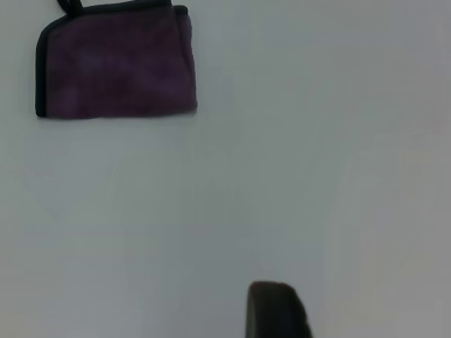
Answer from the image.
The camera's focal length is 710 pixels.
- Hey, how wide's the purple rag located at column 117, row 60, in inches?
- That'd be about 5.1 inches.
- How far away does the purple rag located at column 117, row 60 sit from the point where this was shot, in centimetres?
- 57.5 centimetres, roughly.
